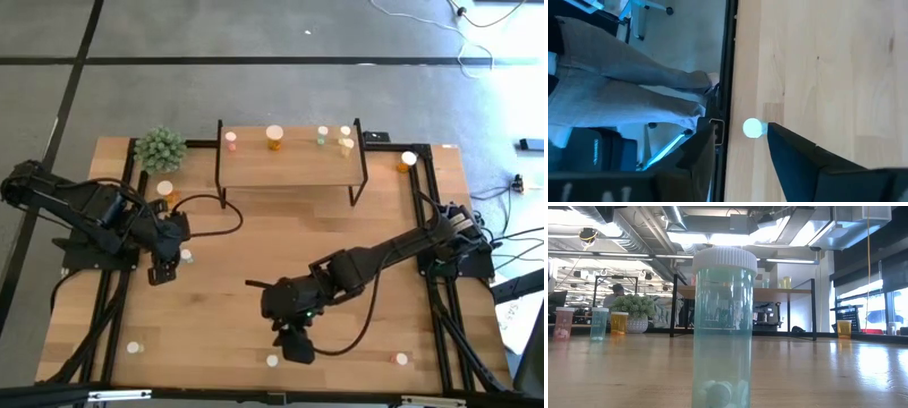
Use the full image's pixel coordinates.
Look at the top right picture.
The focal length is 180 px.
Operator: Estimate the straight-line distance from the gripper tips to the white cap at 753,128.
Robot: About 145 mm.
